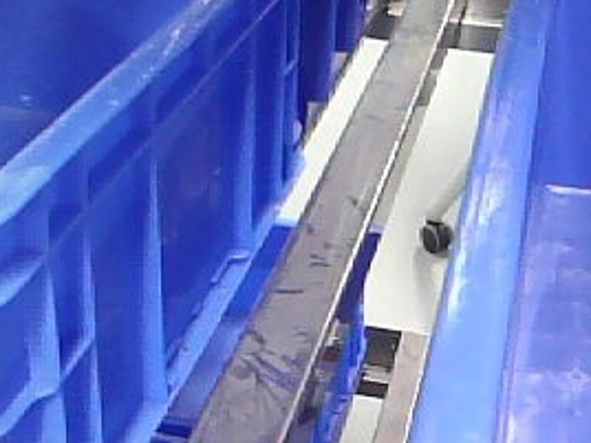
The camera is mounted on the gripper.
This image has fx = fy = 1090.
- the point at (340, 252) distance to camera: 0.554 m
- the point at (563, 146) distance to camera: 0.624 m
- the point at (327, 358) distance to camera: 0.495 m
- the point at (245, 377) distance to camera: 0.466 m
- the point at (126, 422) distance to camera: 0.440 m
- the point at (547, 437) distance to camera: 0.454 m
